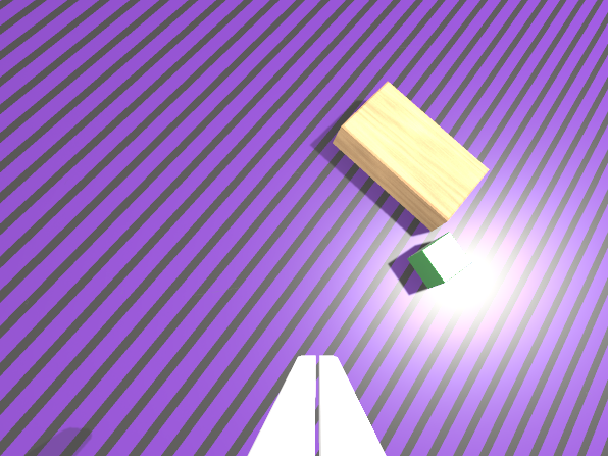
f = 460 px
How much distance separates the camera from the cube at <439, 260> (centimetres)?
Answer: 25
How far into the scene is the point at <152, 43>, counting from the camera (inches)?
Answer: 11
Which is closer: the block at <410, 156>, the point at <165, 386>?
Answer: point at <165, 386>
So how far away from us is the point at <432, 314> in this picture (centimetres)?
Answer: 27
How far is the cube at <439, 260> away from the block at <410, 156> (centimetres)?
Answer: 6
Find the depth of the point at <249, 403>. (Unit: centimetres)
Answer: 24
